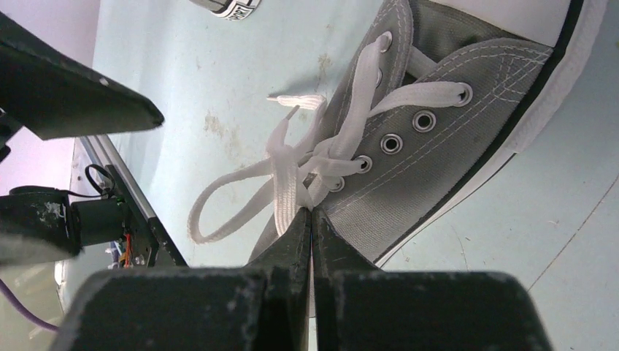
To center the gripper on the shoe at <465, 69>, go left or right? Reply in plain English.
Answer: For alignment with the shoe at <465, 69>, the direction of travel is right.
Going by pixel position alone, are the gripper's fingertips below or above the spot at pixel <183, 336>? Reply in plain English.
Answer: The gripper's fingertips appear above the spot at pixel <183, 336> in the frame.
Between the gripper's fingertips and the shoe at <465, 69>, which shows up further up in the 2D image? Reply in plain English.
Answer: In the 2D image, the shoe at <465, 69> appears further up.
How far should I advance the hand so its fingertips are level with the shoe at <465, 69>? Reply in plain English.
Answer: The fingertips would draw even with the shoe at <465, 69> after a forward move of 2.7 cm.
